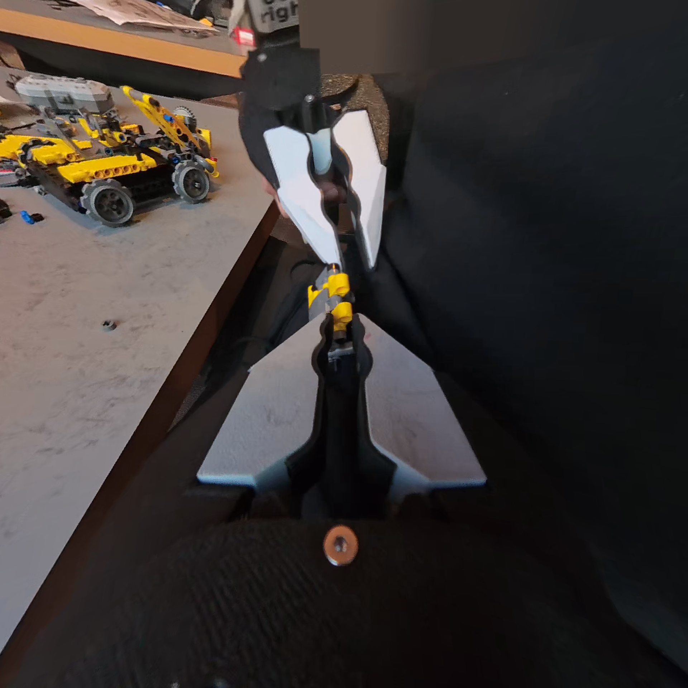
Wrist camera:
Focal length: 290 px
[request] how far the small yellow-and-grey brick assembly seen at (332,297) from pixel (214,251)
[reply] Somewhere around 17.0 cm.
[request] how far pixel (459,672) from pixel (426,417)
[reply] Somewhere around 4.8 cm.
[request] how far pixel (401,136) from pixel (297,174)
[reply] Somewhere around 12.0 cm.
[request] how far pixel (205,116) from pixel (654,267)
[reply] Somewhere around 66.8 cm.
[request] Compute the depth of the small yellow-and-grey brick assembly seen at (332,297) in camera coordinates.
[reply] About 15.3 cm.
